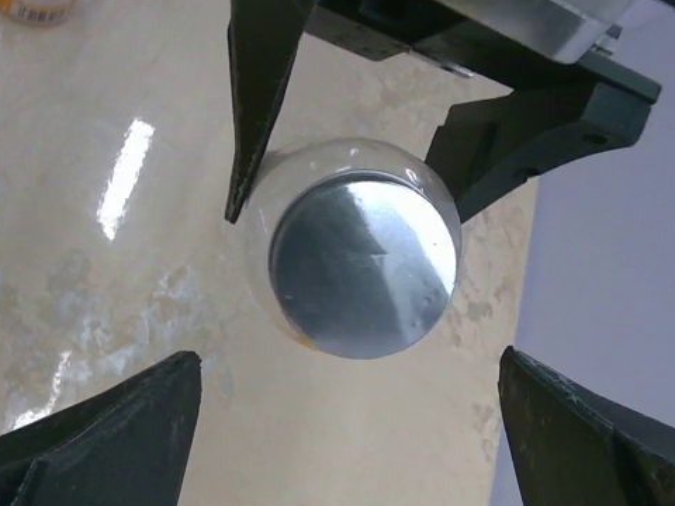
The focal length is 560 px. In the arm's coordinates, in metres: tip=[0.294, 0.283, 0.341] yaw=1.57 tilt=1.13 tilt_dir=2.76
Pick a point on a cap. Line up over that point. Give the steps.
Cap: pixel (363, 267)
Where the gripper would land: (315, 363)
Error right in the image: about 0.004 m
Error up in the image: about 0.027 m
Image right, in the arm's axes = (cos(yaw), sin(yaw)) = (cos(1.57), sin(1.57)) = (0.001, 1.000)
Image up, in the arm's axes = (-sin(yaw), cos(yaw)) = (-1.000, 0.001)
Move = error right * image right + error up * image up = 0.004 * (0.001, 1.000) + 0.027 * (-1.000, 0.001) = (-0.027, 0.004) m
New position = tip + move = (0.294, 0.283) + (-0.027, 0.004) = (0.267, 0.287) m
Length of the move = sqrt((-0.027)^2 + 0.004^2) = 0.027 m
Lined up already (within 0.02 m)? 0.027 >= 0.02, so no
